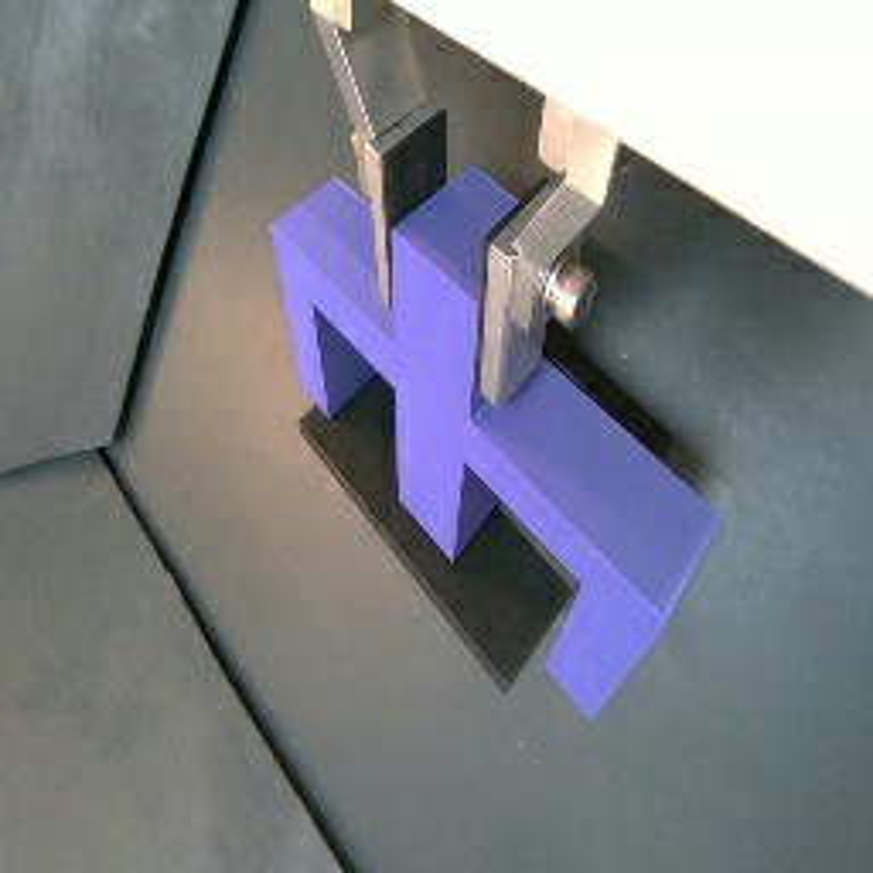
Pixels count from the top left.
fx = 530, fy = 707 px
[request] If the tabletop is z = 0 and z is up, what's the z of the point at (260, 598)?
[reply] Around 0.0 centimeters
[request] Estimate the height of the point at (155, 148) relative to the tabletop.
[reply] Around 2.2 centimeters
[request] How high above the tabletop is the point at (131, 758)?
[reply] Around 4.9 centimeters
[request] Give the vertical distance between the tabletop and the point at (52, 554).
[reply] Around 4.1 centimeters
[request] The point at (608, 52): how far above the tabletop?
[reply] Around 13.7 centimeters
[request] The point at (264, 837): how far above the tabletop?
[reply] Around 2.4 centimeters
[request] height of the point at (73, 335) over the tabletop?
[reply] Around 3.3 centimeters
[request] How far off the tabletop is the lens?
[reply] Around 21.2 centimeters
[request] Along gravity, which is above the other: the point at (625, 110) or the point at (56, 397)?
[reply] The point at (625, 110)
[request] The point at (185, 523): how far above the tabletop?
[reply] Around 0.0 centimeters
